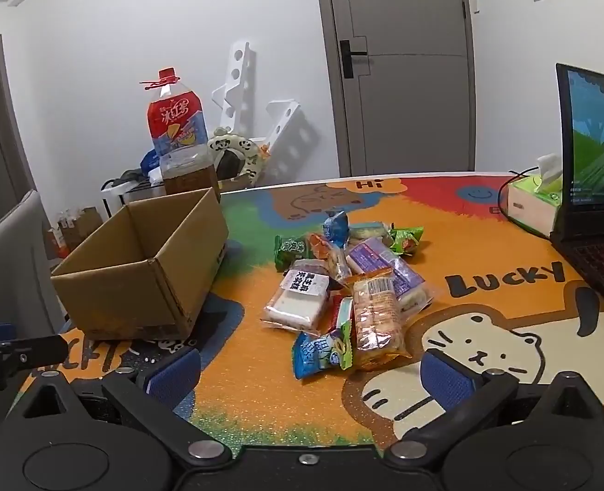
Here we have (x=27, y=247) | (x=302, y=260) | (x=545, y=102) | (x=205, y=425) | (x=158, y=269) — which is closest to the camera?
(x=205, y=425)

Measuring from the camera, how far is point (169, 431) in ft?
0.194

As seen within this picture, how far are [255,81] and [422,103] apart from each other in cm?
99.1

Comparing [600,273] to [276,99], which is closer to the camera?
[600,273]

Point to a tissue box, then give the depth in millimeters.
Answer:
(530, 207), 427 millimeters

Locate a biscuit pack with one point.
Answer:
[377, 318]

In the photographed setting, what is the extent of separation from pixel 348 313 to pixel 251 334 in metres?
0.102

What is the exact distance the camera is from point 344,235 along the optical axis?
1.502 feet

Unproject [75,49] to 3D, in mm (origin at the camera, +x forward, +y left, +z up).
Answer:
(1764, 1604, 1424)

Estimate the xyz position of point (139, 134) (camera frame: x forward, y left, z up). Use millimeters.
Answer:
(2083, 1102, 767)

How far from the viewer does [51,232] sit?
91.57 inches

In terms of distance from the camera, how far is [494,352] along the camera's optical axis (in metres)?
0.269

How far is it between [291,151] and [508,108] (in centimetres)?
128.0

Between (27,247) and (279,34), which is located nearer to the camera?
(27,247)

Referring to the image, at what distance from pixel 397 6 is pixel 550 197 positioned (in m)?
1.762

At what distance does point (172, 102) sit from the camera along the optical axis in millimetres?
554

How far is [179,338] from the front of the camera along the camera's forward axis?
34.0cm

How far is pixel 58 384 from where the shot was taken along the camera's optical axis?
0.071 meters

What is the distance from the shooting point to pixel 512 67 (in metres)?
1.221
